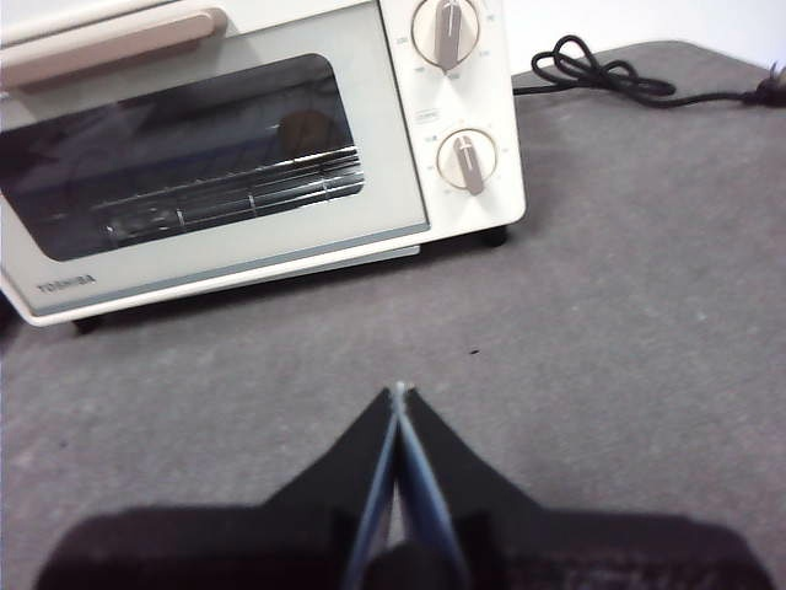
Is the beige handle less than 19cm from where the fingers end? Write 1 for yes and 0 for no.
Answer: 0
